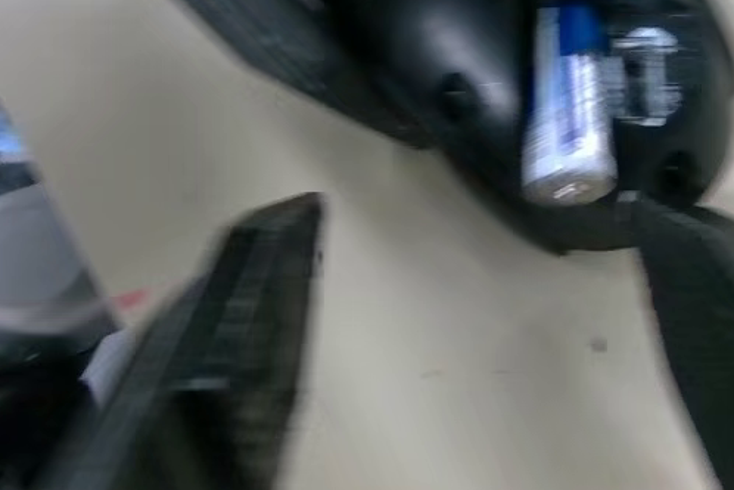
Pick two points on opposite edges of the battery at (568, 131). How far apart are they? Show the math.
Real size ~ 3.6 cm
Edge pixels: (568, 6), (568, 205)
Size in the image = 205 - 6 = 199 px
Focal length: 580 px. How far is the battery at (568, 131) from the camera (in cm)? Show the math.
Distance = focal length * real size / size in the image = 580 * 3.6 / 199 = 10.5 cm
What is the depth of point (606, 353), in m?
0.112
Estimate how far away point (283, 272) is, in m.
0.077
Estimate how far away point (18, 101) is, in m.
0.154
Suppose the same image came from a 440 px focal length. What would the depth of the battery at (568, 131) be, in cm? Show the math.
Distance = focal length * real size / size in the image = 440 * 3.6 / 199 = 8.0 cm
